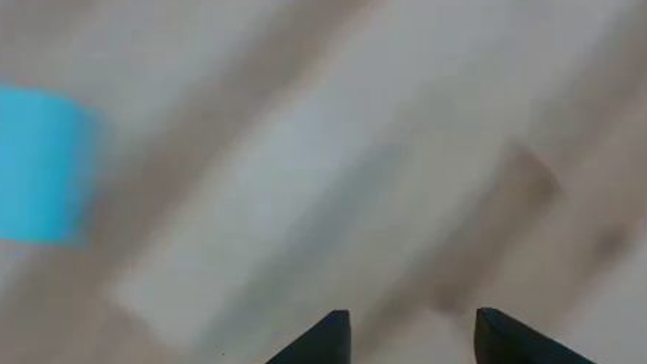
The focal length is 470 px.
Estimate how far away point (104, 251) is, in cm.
22.1
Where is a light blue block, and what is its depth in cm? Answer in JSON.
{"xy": [32, 128], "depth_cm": 18.7}
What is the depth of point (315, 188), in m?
0.227
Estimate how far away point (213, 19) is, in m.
0.220
